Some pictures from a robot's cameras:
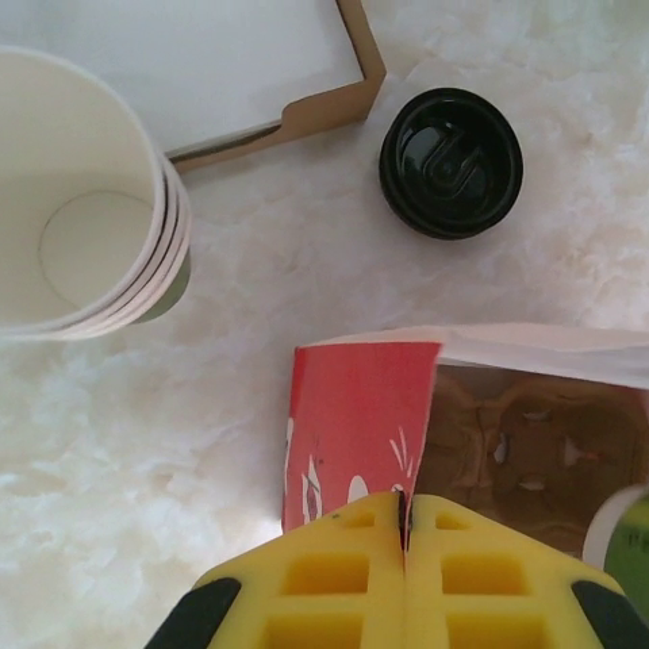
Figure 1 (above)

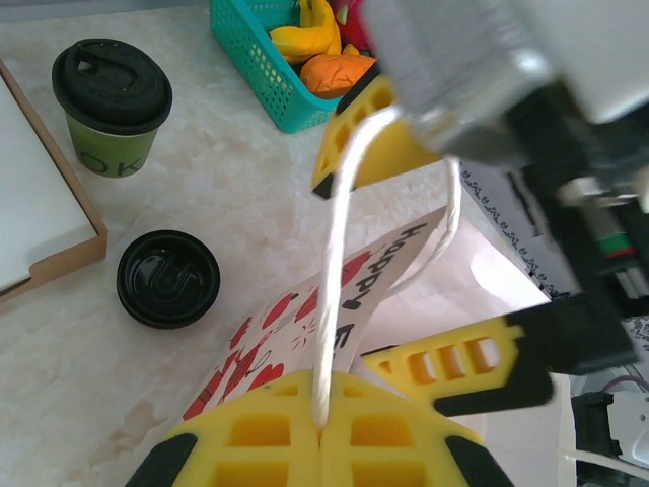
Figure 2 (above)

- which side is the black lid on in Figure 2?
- Left
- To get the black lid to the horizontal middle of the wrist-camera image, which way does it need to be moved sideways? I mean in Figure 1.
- Left
